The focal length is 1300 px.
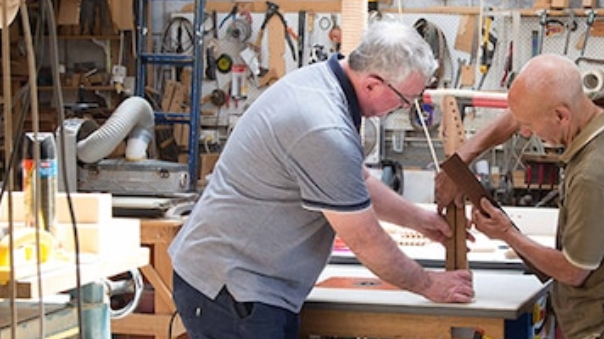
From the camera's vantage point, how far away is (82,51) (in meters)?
8.20

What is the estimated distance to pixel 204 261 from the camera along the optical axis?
11.8 ft

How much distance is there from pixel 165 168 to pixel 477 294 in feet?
8.98

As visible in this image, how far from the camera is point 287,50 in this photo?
7771mm

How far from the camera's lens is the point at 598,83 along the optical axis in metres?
4.11

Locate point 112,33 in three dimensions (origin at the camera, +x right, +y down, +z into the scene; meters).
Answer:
(-1.11, -0.81, 7.98)

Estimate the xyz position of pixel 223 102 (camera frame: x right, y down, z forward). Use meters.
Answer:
(-0.46, -0.40, 7.90)

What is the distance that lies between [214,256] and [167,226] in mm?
2505

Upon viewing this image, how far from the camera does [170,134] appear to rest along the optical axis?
25.9 feet

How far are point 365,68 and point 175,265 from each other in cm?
76

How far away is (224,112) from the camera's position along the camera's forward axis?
792 cm

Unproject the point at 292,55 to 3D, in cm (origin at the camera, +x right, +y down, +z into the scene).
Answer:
(-5, -67, 778)

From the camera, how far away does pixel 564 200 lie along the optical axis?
361 cm

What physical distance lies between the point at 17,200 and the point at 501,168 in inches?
174

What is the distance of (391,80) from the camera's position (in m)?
3.61

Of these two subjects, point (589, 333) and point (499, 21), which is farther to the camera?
point (499, 21)

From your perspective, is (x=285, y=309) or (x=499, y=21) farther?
(x=499, y=21)

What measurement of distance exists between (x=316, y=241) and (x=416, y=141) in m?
3.92

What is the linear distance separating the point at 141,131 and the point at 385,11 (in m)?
1.65

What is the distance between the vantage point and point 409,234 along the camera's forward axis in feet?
16.1

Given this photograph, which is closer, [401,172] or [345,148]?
[345,148]
